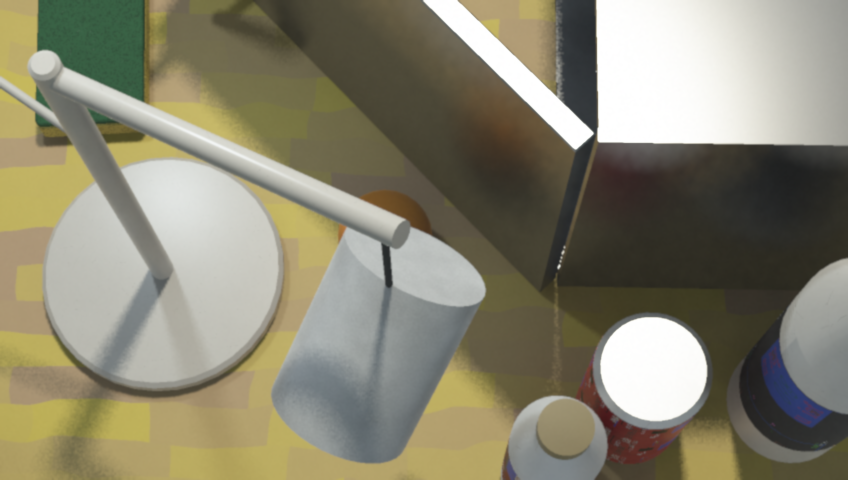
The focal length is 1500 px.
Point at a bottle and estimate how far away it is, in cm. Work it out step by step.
Pixel: (555, 442)
Edge pixels: (509, 438), (606, 438)
Size in the image = 606 - 509 = 97 px
True size ≈ 5.3 cm
Depth = focal length × true size / size in the image = 1500 × 5.3 / 97 = 82.0 cm
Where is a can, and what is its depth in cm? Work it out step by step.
Pixel: (646, 384)
Edge pixels: (604, 428), (689, 327)
Size in the image = √((689 - 604)² + (428 - 327)²) = 132 px
True size ≈ 7.6 cm
Depth = focal length × true size / size in the image = 1500 × 7.6 / 132 = 86.4 cm
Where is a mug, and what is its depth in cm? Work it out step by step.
Pixel: (375, 345)
Edge pixels: (321, 449), (428, 235)
Size in the image = √((428 - 321)² + (449 - 235)²) = 239 px
True size ≈ 11.4 cm
Depth = focal length × true size / size in the image = 1500 × 11.4 / 239 = 71.5 cm
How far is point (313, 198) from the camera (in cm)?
59.5
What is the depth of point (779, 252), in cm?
88.9
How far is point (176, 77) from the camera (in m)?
1.012
